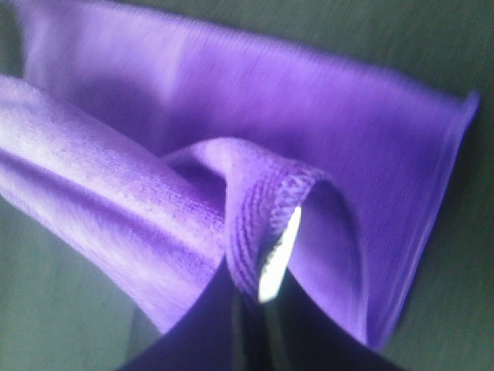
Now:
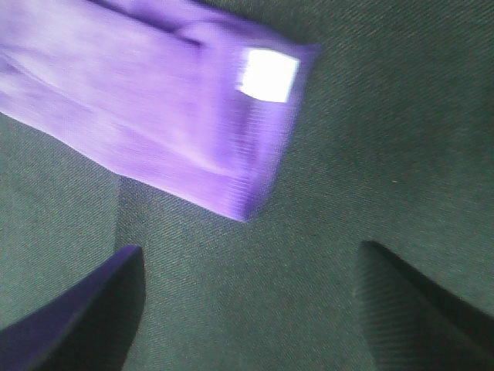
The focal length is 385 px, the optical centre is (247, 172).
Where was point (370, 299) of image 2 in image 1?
on the gripper
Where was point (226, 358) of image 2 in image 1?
out of view
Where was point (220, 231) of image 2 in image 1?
hidden
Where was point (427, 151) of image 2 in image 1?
out of view
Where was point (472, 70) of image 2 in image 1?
out of view
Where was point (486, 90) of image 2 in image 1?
out of view
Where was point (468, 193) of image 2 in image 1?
out of view
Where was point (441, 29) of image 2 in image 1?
out of view
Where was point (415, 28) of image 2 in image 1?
out of view
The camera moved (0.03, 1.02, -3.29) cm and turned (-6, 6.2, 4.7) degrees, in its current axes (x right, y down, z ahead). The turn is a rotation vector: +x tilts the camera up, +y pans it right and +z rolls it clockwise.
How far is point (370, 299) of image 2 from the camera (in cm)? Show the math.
In image 1: it moves with the camera, so can't triangulate
Estimated depth ≈ 10.8 cm
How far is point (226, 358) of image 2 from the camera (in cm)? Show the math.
In image 1: out of view, so can't triangulate
Estimated depth ≈ 28.9 cm
